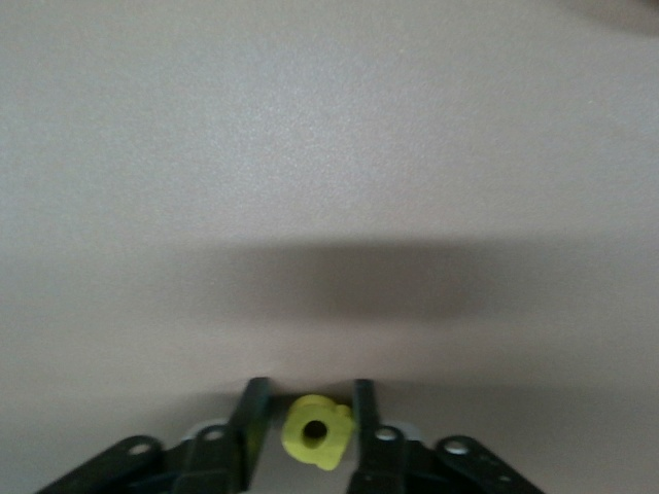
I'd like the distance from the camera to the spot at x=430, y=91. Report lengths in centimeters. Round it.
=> 14 cm
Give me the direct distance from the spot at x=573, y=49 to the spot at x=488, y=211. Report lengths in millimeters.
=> 63 mm
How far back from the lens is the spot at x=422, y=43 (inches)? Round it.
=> 6 in
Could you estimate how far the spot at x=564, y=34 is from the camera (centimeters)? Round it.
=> 14 cm
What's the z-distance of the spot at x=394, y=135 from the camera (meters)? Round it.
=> 0.15 m
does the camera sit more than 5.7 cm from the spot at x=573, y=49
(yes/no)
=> yes
